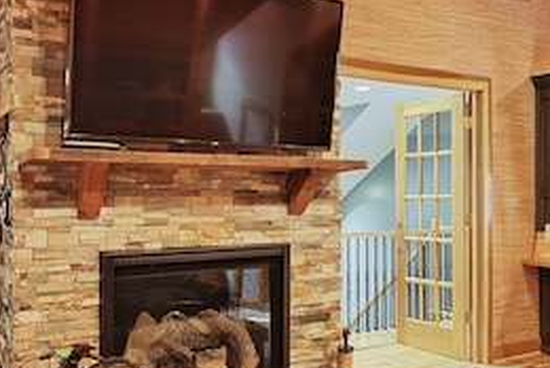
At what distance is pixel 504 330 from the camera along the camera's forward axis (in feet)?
15.6

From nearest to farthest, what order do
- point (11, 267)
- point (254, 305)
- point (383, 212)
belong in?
point (11, 267), point (254, 305), point (383, 212)

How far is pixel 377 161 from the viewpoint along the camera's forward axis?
28.2ft

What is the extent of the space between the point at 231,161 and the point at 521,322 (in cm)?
309

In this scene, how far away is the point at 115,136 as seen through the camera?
270cm

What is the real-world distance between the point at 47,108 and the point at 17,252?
58 cm

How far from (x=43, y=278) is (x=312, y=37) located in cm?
159

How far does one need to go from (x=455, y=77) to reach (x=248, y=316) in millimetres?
2372

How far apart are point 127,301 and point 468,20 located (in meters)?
3.11

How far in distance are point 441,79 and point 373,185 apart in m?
4.28

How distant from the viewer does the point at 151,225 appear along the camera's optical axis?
2.91 metres

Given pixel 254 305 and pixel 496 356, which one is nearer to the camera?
pixel 254 305

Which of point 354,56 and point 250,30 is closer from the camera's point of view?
point 250,30

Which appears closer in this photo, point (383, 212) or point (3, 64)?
point (3, 64)

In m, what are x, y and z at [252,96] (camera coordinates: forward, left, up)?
(3.01, 0.09, 0.39)

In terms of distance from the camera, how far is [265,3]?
9.86ft

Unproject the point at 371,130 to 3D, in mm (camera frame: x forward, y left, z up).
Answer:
(7952, -1173, 643)

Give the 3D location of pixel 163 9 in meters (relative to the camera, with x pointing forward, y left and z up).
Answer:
(2.77, 0.44, 0.71)

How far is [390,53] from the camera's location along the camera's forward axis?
423cm

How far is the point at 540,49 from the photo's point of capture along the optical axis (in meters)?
5.01

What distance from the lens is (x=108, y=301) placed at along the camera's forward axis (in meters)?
2.77

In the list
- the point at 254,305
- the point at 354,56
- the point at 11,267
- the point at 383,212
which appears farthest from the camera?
the point at 383,212

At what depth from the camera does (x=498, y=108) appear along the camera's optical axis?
4.78m
